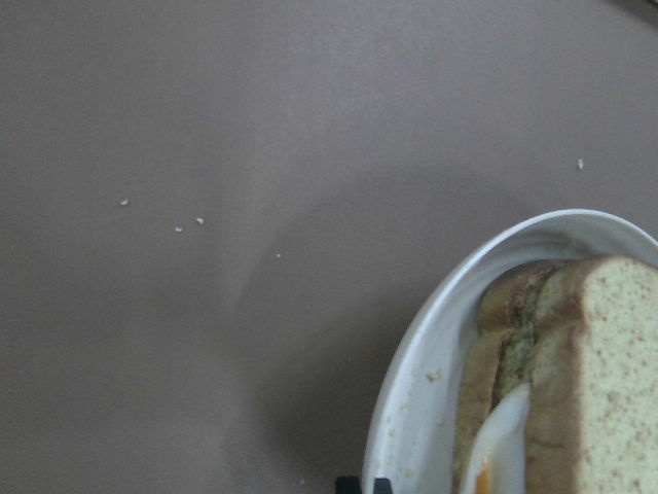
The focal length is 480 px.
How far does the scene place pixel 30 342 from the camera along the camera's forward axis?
170 mm

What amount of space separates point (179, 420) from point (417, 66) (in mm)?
193

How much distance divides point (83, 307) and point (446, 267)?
16.1 cm

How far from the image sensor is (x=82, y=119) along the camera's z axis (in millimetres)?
180

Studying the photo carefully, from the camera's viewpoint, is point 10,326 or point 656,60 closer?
point 10,326

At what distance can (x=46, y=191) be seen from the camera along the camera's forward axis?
6.86 inches

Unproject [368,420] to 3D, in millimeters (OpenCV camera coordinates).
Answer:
(18, 77, 217)

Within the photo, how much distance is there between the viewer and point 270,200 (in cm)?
20.5

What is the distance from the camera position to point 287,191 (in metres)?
0.208

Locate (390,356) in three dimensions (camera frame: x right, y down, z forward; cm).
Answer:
(2.8, 5.0, 22.3)

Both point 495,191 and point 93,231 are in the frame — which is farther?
point 495,191

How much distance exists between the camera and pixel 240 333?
0.198m

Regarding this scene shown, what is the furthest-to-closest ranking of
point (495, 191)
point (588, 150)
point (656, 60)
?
1. point (656, 60)
2. point (588, 150)
3. point (495, 191)

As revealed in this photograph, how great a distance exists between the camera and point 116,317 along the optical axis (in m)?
0.181

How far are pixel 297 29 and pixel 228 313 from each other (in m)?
0.128

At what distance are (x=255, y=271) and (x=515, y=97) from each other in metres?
0.169

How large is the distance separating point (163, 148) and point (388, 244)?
4.19 inches

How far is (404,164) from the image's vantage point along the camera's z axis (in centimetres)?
23.0

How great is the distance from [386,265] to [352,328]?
3.4 cm

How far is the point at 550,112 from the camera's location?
266 mm

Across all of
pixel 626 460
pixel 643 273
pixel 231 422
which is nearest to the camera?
pixel 626 460

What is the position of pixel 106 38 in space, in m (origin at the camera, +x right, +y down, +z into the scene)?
(-0.086, -0.081, 0.184)

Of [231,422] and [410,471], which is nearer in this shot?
[410,471]
